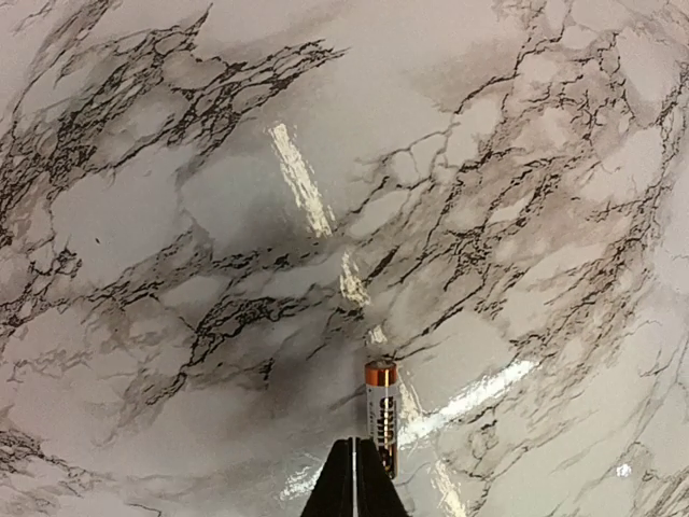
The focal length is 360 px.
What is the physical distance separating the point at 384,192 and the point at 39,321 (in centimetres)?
14.2

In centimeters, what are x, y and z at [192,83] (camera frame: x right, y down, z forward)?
(-5.7, -6.5, 11.1)

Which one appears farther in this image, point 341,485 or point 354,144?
point 354,144

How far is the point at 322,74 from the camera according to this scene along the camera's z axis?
0.378ft

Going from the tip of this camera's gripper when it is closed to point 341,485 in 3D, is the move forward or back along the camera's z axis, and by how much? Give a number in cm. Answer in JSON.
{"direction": "back", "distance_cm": 2.5}

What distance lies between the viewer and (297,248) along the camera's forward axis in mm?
116

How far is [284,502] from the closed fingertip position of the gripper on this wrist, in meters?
0.050

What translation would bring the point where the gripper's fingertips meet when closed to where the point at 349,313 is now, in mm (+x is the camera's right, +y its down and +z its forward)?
(-2, -38, 24)

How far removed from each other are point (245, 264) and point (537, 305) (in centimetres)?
10.6

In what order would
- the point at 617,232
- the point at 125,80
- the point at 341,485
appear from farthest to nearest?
the point at 617,232 > the point at 125,80 > the point at 341,485

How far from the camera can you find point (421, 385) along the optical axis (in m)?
0.120

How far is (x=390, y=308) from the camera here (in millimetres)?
119

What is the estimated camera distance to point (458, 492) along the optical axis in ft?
0.403

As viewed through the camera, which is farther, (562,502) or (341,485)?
(562,502)

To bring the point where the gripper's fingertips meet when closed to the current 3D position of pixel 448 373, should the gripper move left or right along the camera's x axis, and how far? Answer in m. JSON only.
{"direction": "right", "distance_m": 0.033}

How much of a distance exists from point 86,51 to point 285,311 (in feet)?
0.452

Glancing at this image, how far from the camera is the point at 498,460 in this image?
0.407 ft

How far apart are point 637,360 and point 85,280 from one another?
0.236 m

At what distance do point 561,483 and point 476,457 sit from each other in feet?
0.180

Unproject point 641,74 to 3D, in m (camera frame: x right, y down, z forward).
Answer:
(0.152, -0.100, 0.130)

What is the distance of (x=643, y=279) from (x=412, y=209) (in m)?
0.117

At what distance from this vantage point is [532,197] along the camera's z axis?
0.123 meters

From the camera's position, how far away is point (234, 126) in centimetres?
11.3

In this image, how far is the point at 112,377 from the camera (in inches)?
4.31

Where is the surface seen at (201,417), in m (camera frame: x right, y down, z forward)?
(-0.052, 0.053, 0.113)

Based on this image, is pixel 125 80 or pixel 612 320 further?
pixel 612 320

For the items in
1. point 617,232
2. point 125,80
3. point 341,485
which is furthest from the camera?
point 617,232
